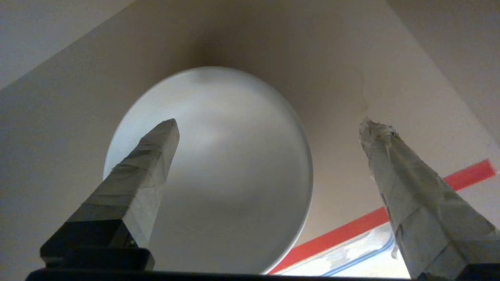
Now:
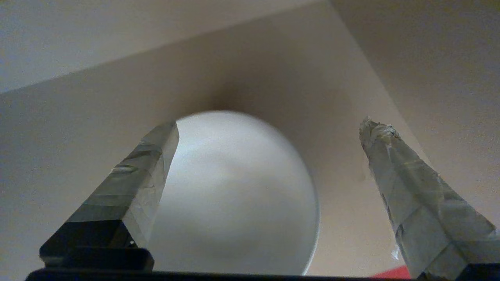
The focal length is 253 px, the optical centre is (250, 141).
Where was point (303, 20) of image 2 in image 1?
out of view
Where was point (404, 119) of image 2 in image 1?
[409, 29]
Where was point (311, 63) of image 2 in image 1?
out of view
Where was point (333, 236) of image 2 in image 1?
[340, 174]
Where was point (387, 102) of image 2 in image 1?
[387, 13]
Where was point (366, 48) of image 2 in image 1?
out of view
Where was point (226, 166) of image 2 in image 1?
[215, 124]
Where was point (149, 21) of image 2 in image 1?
out of view
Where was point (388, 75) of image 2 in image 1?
out of view
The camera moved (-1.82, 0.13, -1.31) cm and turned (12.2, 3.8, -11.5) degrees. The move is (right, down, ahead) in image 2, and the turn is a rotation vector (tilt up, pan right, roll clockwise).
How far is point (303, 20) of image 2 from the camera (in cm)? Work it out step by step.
In image 1: out of view, so can't triangulate
Depth by eye ≈ 27.4 cm
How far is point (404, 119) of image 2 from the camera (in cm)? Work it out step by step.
In image 1: (409, 29)
Lens distortion: small
Corrected for the turn = (409, 29) rotated by (-12.2, -3.8, 11.5) degrees = (391, 120)
Shift in x = 391 - 404 = -13 px
Pixels from centre = 391 - 250 = 141 px
Depth = (focal length × move right - pixels from centre × move ahead) / shift = (253 × (-1.82) - 141 × (-1.31)) / (-13) = (-460.46 - (-184.71)) / (-13) = -275.75 / (-13) = 21.2 cm
